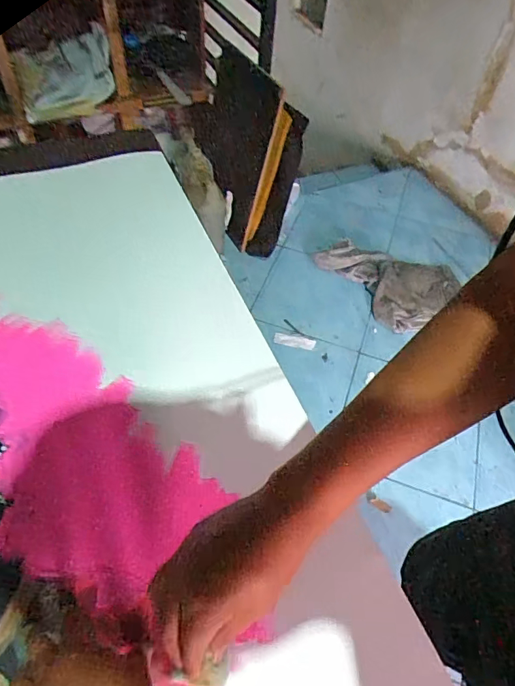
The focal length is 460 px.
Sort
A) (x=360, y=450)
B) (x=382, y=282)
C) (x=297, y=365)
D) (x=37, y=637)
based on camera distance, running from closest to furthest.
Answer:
(x=360, y=450), (x=37, y=637), (x=297, y=365), (x=382, y=282)

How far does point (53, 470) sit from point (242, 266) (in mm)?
1315

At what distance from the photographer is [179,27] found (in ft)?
5.551

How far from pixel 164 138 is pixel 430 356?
75.06 inches

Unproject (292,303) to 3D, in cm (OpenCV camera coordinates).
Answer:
(12.4, -13.9, 162.8)

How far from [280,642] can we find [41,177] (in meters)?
0.752

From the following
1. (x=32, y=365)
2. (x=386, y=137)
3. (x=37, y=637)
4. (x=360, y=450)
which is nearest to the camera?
(x=360, y=450)

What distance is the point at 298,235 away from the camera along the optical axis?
5.976 ft

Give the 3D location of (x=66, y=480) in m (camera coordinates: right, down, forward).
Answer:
(-0.195, 0.141, 0.475)

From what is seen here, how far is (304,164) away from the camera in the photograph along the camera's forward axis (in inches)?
80.14

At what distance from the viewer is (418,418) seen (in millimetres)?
332

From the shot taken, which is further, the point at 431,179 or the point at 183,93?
the point at 431,179

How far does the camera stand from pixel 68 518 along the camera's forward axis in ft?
1.491

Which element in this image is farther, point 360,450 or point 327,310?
point 327,310

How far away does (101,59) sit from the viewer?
5.061 feet

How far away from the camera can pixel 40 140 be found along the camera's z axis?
5.403 ft

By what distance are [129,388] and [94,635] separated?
0.237 metres

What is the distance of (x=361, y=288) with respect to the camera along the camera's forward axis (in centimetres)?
166.9

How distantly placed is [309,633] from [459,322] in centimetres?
29.3

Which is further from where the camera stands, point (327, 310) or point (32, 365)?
point (327, 310)

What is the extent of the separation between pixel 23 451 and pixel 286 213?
1622mm

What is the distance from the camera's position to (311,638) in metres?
0.400

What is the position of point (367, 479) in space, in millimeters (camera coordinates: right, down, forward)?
(78, 97, 330)
